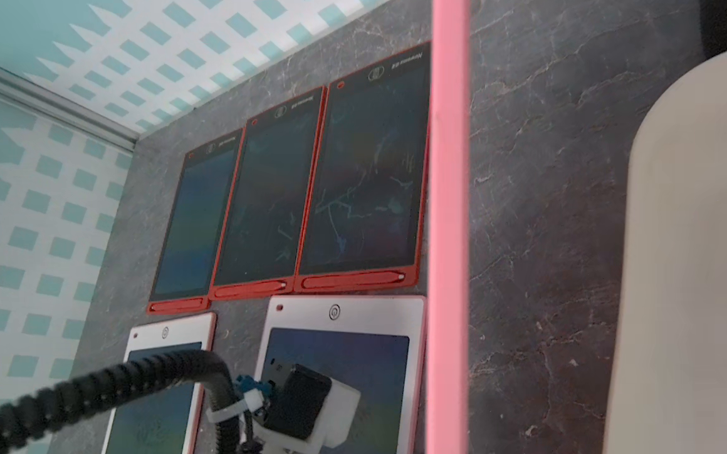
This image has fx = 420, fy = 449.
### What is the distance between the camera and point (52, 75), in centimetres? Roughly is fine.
80 cm.

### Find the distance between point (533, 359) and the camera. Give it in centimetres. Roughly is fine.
25 cm.

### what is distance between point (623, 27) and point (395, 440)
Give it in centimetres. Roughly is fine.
32 cm.

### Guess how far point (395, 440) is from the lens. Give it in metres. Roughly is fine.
0.30 m.

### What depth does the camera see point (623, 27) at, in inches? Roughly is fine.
11 in.

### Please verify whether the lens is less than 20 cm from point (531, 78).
No.

